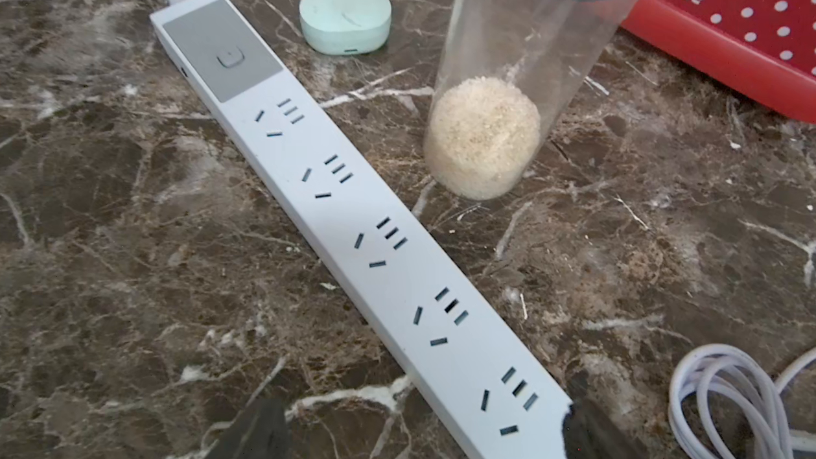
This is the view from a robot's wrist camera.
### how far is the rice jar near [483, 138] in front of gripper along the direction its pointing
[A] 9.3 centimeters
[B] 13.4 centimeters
[B]

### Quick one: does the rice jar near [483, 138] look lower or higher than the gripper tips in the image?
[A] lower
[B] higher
[B]

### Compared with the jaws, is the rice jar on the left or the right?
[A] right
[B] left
[A]

